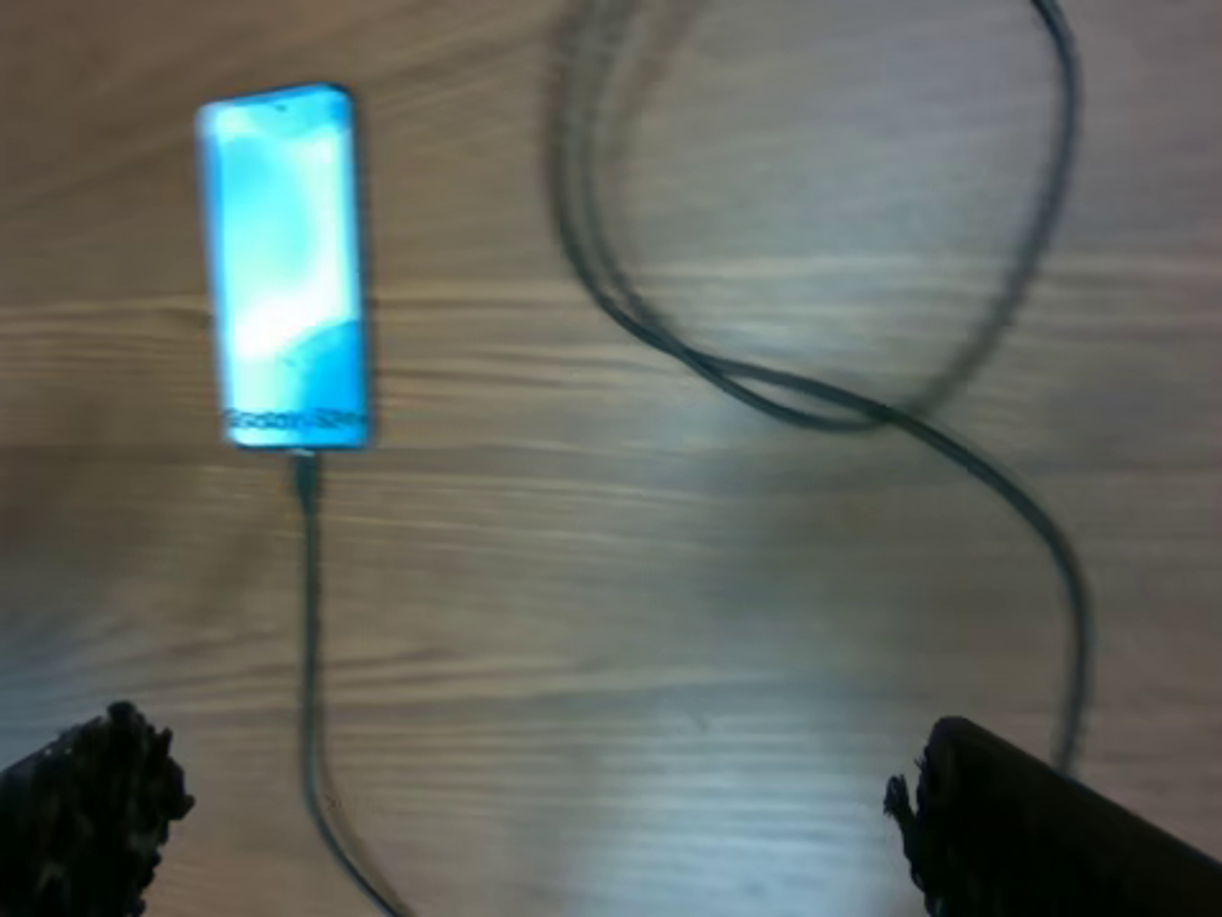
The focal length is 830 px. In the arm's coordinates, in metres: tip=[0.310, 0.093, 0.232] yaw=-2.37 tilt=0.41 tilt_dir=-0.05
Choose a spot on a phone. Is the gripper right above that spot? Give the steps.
Phone: at (273, 136)
Going straight down, the gripper lands at: (730, 466)
Error right in the image ≈ -0.202 m
Error up in the image ≈ 0.138 m
Image right, in the arm's axes = (cos(yaw), sin(yaw)) = (cos(-2.37), sin(-2.37)) = (-0.717, -0.697)
Image up, in the arm's axes = (-sin(yaw), cos(yaw)) = (0.697, -0.717)
Move = error right × image right + error up × image up = -0.202 × (-0.717, -0.697) + 0.138 × (0.697, -0.717) = (0.241, 0.042) m
Target = tip + move = (0.310, 0.093) + (0.241, 0.042) = (0.551, 0.135) m
Length of the move = √(0.241² + 0.042²) = 0.245 m
Lined up (within 0.02 m)? 0.245 ≥ 0.02, so no
